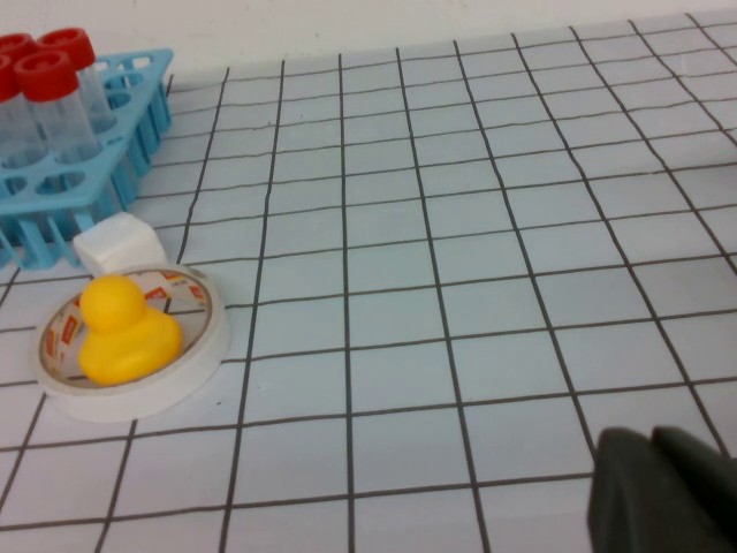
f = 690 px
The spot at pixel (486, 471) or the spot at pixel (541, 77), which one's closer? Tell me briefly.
The spot at pixel (486, 471) is the nearer one.
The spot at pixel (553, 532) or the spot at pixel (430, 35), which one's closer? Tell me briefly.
The spot at pixel (553, 532) is the nearer one.
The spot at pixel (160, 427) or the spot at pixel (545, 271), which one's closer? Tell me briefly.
The spot at pixel (160, 427) is the nearer one.
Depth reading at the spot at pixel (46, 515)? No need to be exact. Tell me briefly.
Roughly 0.26 m from the viewpoint.
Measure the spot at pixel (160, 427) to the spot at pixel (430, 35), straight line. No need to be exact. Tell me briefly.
My estimate is 0.38 m.
